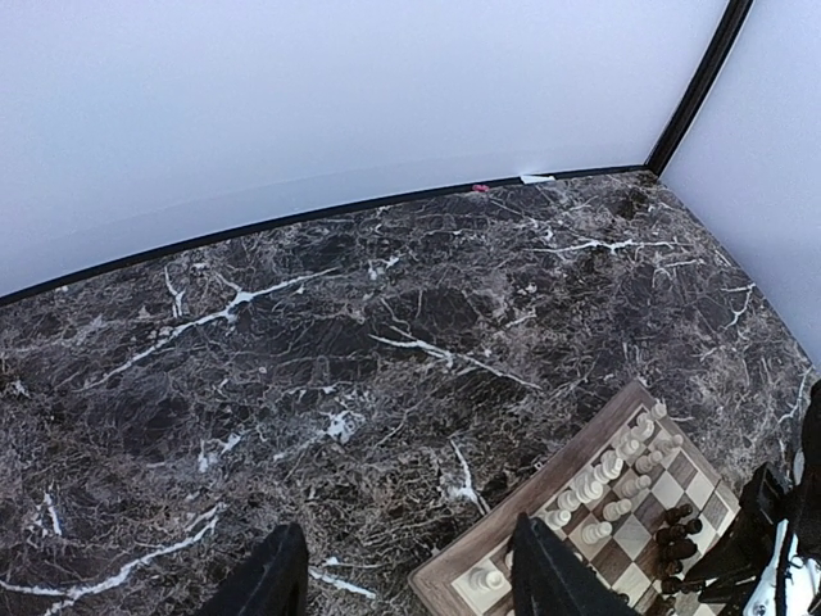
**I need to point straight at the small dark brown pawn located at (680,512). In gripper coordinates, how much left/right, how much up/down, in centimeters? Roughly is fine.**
right: 24, then down: 19

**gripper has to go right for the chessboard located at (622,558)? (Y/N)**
Y

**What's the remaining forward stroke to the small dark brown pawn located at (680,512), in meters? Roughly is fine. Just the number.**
0.14

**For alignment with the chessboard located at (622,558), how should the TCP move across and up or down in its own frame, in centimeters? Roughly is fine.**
right: 18, then down: 21

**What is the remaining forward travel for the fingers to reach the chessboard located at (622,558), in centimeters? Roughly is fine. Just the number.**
12

